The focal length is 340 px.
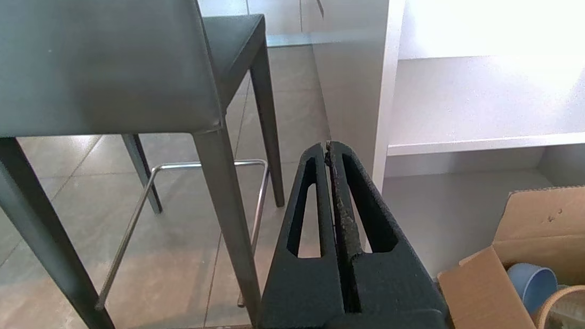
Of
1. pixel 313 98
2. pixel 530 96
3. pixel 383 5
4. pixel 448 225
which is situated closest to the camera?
pixel 383 5

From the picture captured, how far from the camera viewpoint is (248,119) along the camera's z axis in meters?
1.51

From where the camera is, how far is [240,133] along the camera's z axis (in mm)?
1433

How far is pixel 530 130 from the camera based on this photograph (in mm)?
498

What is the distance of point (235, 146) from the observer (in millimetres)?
1356

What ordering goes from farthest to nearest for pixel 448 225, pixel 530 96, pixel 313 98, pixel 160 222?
pixel 313 98, pixel 160 222, pixel 448 225, pixel 530 96

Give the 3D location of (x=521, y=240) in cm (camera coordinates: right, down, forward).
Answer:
(41.8, 13.8, 61.2)

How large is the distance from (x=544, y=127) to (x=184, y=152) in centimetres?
115.2

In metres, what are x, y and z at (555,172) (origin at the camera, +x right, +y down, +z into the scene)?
(0.681, 0.021, 0.865)

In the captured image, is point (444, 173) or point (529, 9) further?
point (444, 173)

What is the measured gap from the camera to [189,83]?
1.310 ft

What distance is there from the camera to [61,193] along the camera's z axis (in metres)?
1.19

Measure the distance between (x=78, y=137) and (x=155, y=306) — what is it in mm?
993

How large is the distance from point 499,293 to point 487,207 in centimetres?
31.4

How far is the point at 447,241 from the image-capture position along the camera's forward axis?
0.75 meters

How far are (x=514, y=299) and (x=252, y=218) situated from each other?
68.9 centimetres

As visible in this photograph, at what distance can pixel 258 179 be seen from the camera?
1.18 m

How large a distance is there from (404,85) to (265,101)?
0.34 metres

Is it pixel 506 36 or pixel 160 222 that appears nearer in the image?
pixel 506 36

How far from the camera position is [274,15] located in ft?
6.78

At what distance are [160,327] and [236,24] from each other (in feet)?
2.22

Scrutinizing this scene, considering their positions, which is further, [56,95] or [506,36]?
[506,36]

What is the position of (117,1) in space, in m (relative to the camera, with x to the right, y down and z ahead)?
(-0.176, -0.164, 0.345)
